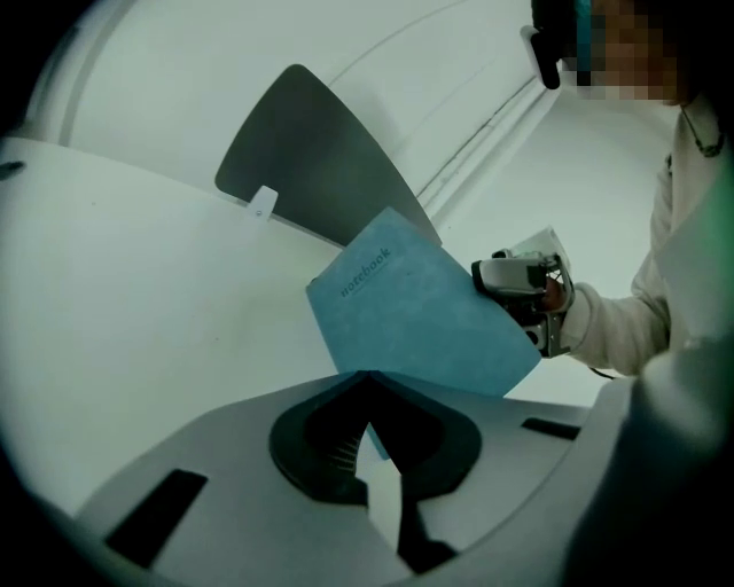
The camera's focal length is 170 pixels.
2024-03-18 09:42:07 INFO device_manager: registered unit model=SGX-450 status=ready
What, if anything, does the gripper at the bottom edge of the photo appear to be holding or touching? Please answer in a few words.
Possibly the blue notebook
Estimate how far from the lens the dark curved panel at (309, 159) is. Don't use digits.
Twenty-six centimetres.
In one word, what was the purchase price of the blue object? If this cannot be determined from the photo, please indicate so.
Unknown
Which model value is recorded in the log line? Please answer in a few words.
SGX-450
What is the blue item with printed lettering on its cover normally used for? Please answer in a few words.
Writing notes
the depth at point (322, 186)? Don't use digits.
Thirty-two centimetres.
